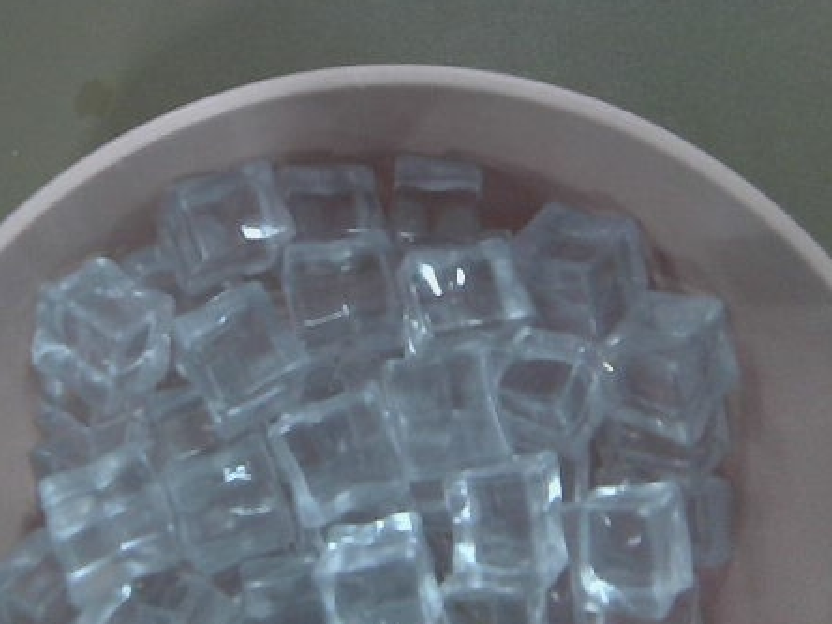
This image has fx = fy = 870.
The physical width of the ice at 581,263 comes out to 1.1 inches.
The range from the camera to the ice at 581,263 is 7.5 inches.
